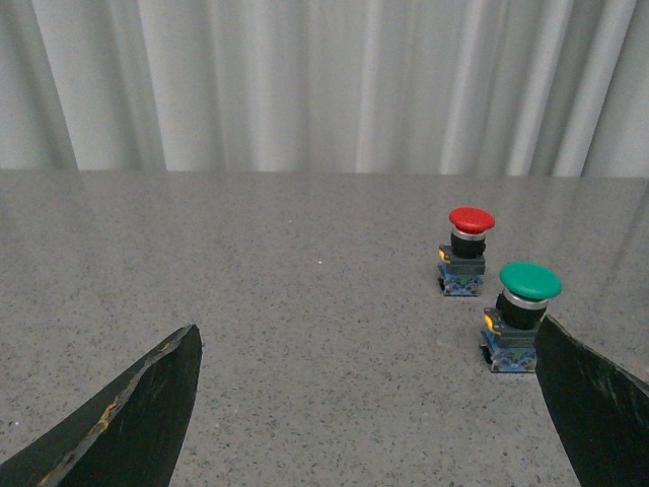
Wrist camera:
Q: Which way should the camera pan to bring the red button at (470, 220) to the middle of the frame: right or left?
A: right
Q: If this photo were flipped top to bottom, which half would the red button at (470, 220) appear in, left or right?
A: right
